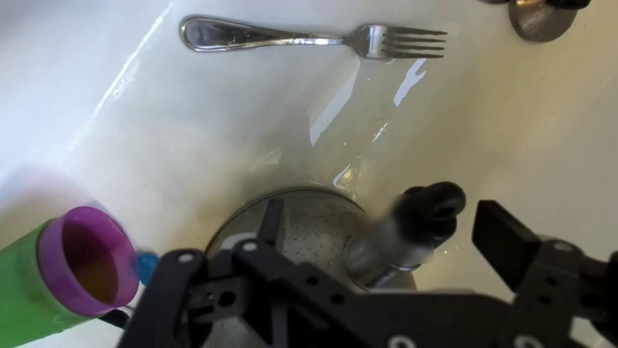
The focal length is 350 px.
is the spot at pixel x=68, y=108 behind the spot at pixel x=531, y=58 depth-wise
[A] Yes
[B] No
[B] No
Please report the distance between the lens and the spout seen at x=386, y=250.
[A] 35.4 cm
[B] 22.1 cm
[B] 22.1 cm
4.4 cm: is the spot at pixel x=181, y=277 farther than that from the camera?
[A] Yes
[B] No
[A] Yes
Which one's nearer, the spot at pixel x=121, y=23 or the spot at pixel x=514, y=286?
[A] the spot at pixel x=121, y=23
[B] the spot at pixel x=514, y=286
[B] the spot at pixel x=514, y=286
Guess how far the spot at pixel x=476, y=228 is from the lens.
[A] 5.0 cm
[B] 15.9 cm
[C] 2.8 cm
[D] 8.9 cm
[B] 15.9 cm
From the camera, how far is the spot at pixel x=79, y=181?
[A] 12.0 cm
[B] 17.9 cm
[C] 26.7 cm
[C] 26.7 cm
